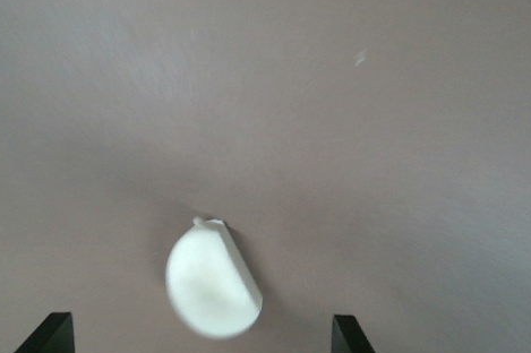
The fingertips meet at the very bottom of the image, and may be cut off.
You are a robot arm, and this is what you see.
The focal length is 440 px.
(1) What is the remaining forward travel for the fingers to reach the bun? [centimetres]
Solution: Roughly 8.4 cm.
